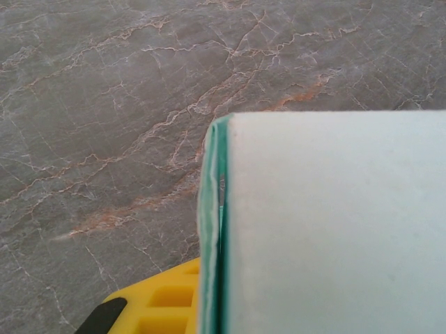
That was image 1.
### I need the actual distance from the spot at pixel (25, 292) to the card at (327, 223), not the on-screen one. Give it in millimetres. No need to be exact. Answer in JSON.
{"estimate_mm": 142}

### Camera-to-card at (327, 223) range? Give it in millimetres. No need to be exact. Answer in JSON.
{"estimate_mm": 40}

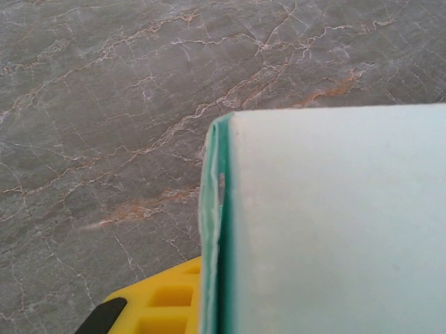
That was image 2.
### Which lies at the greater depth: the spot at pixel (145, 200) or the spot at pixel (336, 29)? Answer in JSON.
{"estimate": "spot at pixel (336, 29)"}

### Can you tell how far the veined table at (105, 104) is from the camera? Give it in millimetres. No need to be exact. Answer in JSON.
{"estimate_mm": 157}

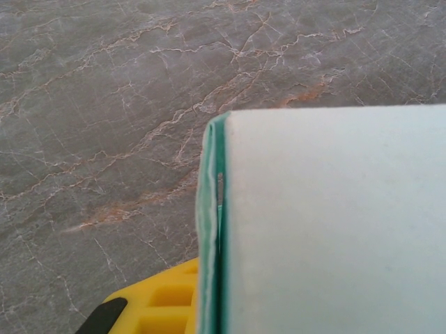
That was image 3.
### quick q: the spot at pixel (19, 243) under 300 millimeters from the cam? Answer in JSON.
{"estimate": true}

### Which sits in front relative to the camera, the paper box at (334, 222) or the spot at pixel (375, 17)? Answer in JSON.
{"estimate": "paper box at (334, 222)"}

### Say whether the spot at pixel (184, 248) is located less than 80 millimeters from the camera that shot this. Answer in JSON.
{"estimate": false}

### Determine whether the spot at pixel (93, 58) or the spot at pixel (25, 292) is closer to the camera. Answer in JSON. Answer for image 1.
{"estimate": "spot at pixel (25, 292)"}

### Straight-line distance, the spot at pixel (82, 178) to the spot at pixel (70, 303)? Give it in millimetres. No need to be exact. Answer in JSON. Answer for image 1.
{"estimate_mm": 60}

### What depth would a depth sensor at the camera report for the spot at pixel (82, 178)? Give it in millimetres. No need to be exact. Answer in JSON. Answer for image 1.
{"estimate_mm": 143}

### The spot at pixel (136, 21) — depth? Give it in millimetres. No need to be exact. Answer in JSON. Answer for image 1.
{"estimate_mm": 182}

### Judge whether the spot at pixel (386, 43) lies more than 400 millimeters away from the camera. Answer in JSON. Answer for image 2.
{"estimate": false}

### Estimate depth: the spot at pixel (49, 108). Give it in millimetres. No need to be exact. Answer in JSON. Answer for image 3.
{"estimate_mm": 162}

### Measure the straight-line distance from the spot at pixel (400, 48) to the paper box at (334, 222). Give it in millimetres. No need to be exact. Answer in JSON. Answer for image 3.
{"estimate_mm": 213}

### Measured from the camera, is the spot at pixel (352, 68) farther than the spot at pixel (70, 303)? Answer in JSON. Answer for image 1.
{"estimate": true}

